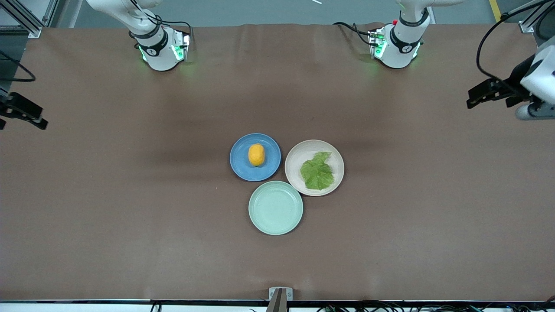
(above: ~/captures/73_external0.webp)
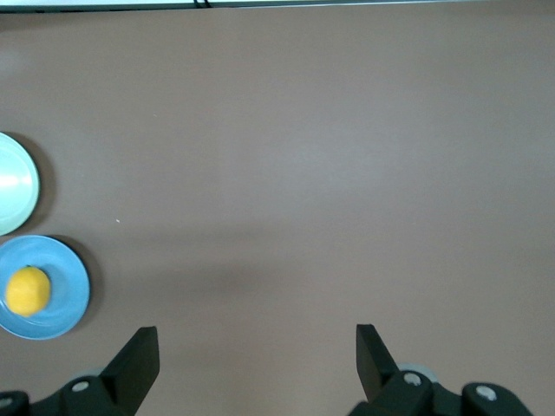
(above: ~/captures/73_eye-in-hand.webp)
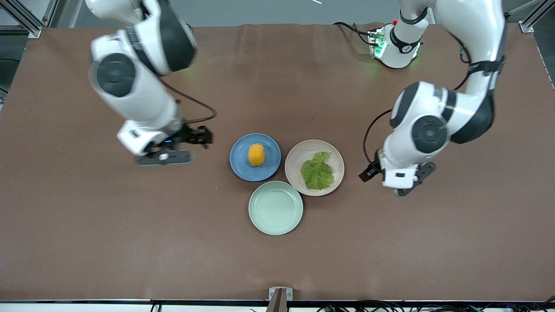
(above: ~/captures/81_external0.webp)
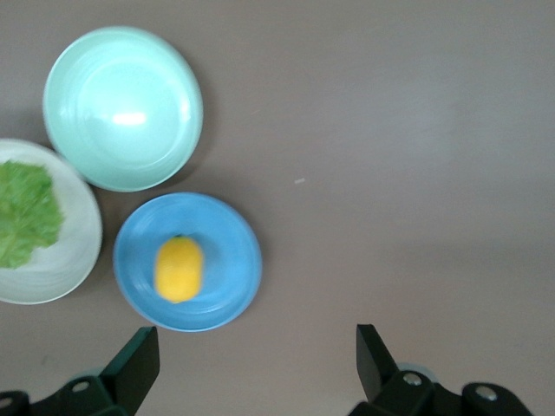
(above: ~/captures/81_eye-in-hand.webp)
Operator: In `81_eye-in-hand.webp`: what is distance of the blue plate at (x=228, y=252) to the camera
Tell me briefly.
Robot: About 0.47 metres from the camera.
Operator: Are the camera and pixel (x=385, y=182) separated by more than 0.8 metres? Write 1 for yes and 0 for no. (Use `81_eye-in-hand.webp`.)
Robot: 0
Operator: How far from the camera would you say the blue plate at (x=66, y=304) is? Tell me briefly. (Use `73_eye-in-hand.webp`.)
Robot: Approximately 0.64 metres.
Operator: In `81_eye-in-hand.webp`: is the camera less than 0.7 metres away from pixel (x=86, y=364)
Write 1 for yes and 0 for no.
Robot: 1
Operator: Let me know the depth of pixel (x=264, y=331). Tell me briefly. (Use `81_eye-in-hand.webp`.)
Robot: 0.50 metres, roughly.
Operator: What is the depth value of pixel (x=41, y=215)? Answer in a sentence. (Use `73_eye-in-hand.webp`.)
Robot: The depth is 0.64 metres.
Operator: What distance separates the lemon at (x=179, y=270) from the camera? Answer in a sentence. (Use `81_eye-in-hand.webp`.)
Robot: The lemon at (x=179, y=270) sits about 0.42 metres away.
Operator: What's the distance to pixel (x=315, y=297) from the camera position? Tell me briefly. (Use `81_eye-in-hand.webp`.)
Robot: 0.49 metres from the camera.
